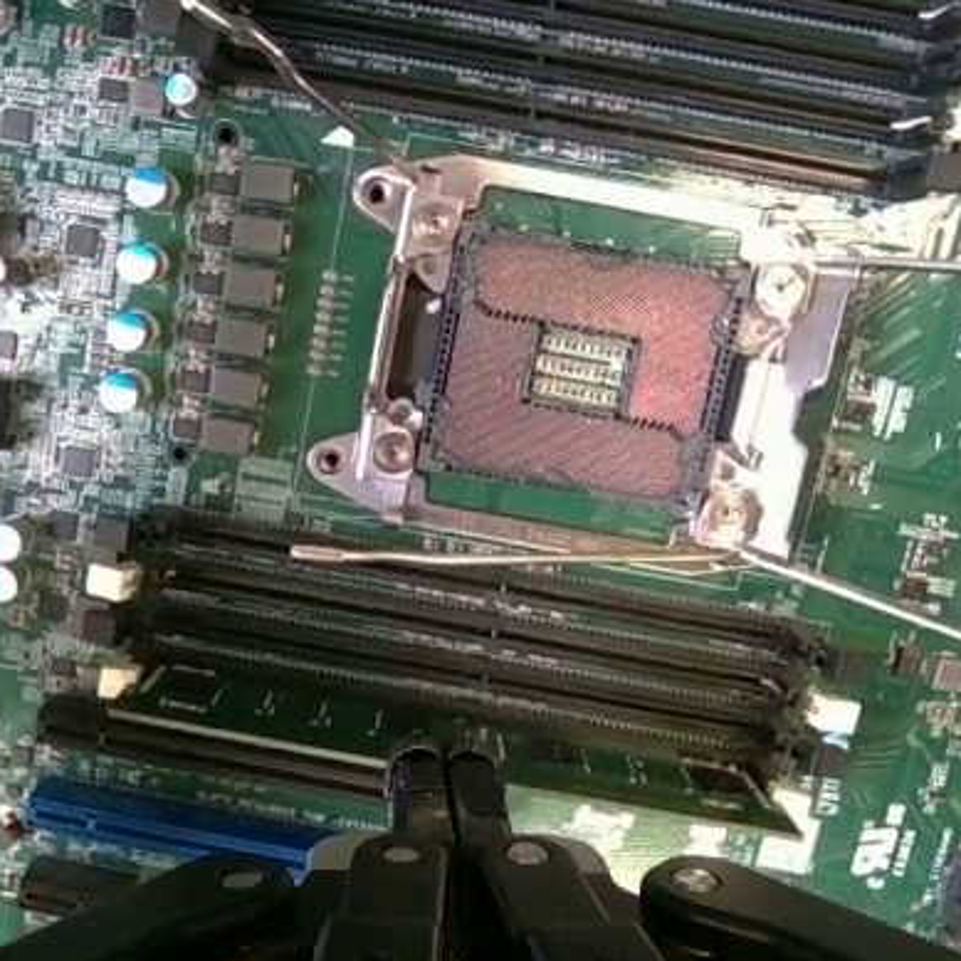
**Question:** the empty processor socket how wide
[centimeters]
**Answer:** 5.8

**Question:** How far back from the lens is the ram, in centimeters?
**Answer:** 19.5

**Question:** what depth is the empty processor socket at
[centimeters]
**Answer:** 20.0

